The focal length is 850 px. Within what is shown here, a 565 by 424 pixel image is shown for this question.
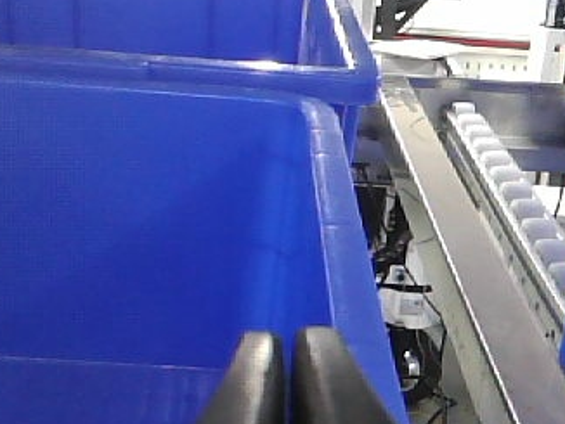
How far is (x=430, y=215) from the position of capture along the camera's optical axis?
2.038 ft

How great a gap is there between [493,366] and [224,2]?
51.5cm

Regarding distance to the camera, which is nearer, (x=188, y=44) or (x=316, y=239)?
(x=316, y=239)

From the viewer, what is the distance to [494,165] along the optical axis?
0.817 metres

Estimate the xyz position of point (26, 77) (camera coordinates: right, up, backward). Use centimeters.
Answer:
(-11.9, 6.3, -39.7)

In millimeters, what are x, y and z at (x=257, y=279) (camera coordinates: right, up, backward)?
(-13, -34, -434)

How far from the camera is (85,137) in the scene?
40.6 centimetres

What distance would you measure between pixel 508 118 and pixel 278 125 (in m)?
0.637

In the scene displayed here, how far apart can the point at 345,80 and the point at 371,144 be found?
441mm

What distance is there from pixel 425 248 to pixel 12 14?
492 mm

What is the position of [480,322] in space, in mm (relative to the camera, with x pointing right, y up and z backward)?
(112, -62, -484)

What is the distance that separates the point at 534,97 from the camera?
98.7 cm

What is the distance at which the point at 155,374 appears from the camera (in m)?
0.450

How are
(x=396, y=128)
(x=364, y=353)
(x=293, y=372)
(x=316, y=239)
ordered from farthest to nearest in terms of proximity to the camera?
(x=396, y=128) > (x=316, y=239) > (x=364, y=353) > (x=293, y=372)

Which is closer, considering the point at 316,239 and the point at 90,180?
the point at 316,239

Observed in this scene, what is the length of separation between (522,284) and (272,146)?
1.068ft

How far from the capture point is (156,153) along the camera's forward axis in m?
0.410

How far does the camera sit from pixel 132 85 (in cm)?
40.1

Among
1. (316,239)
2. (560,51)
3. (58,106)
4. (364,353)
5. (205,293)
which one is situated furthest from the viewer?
(560,51)

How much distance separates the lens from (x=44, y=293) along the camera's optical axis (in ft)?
1.441

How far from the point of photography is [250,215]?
0.423 metres

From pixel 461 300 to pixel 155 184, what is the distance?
0.671 ft

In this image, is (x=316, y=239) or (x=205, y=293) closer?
(x=316, y=239)
